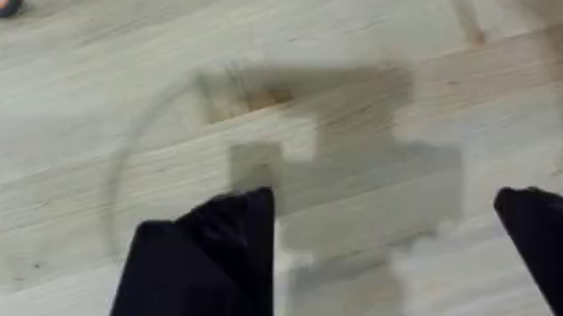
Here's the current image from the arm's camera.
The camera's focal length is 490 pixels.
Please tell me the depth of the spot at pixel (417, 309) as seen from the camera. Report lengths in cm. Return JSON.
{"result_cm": 42.1}
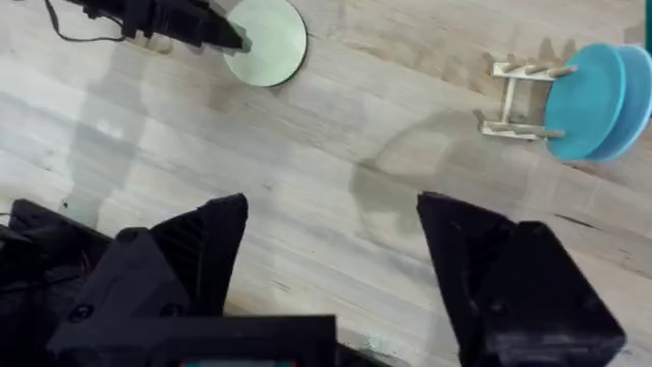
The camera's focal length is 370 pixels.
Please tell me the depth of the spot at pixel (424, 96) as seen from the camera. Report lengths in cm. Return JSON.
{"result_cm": 46.2}
